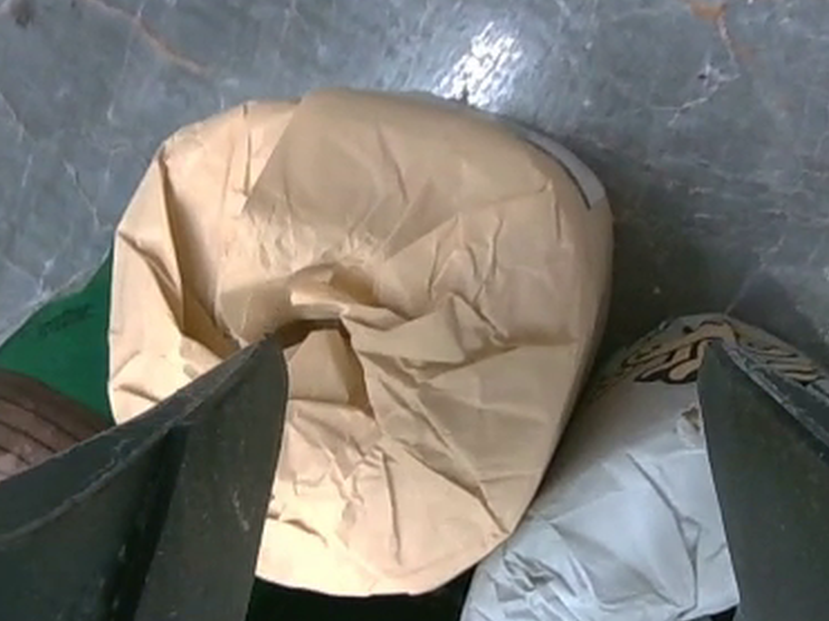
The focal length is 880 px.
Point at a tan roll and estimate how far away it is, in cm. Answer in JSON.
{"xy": [363, 329], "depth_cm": 16.2}
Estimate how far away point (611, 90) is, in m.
0.273
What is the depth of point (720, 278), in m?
0.272
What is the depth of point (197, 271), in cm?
18.5
